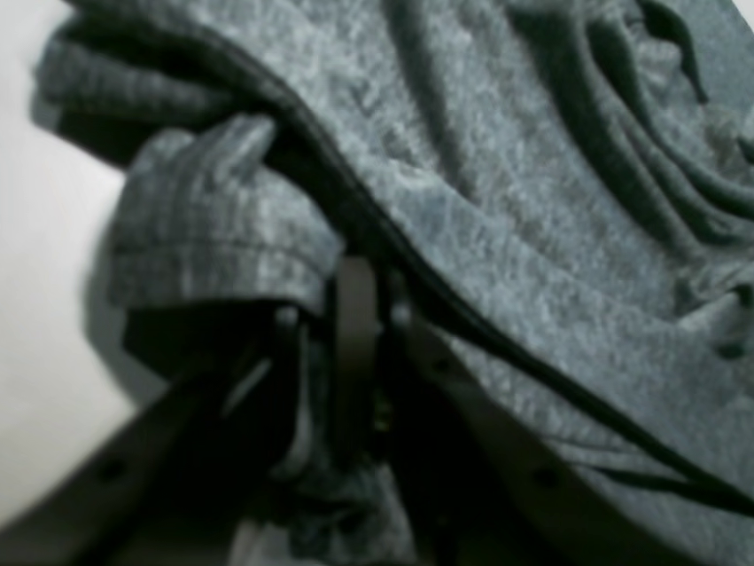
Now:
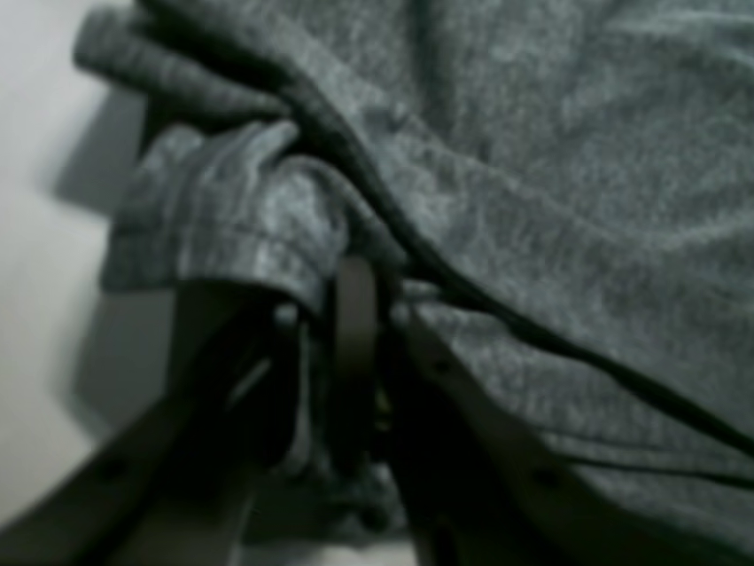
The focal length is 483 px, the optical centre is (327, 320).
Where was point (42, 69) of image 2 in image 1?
out of view
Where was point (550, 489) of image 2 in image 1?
on the gripper
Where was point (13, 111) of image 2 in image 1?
out of view
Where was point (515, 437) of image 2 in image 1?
on the gripper
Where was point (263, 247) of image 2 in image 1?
moved
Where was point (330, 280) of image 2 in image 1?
on the gripper
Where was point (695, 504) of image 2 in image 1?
out of view
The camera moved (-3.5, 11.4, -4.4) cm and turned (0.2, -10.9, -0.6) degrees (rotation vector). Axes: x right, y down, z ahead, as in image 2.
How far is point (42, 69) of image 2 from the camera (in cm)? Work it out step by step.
In image 1: out of view, so can't triangulate
Depth ~ 12.1 cm
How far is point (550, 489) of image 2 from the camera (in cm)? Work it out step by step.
In image 1: it moves with the camera, so can't triangulate
Depth ~ 6.0 cm
